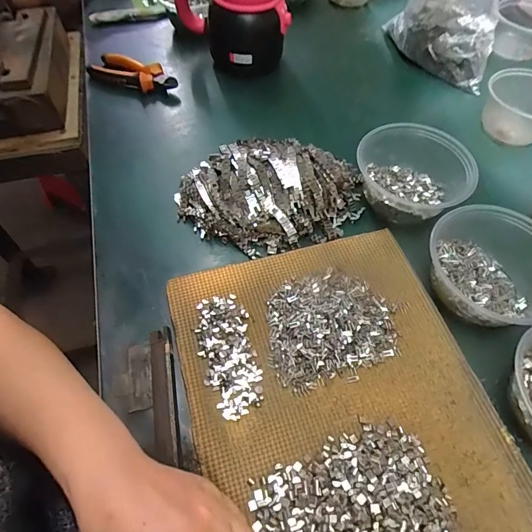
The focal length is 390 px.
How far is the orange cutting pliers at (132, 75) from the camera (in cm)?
60.7
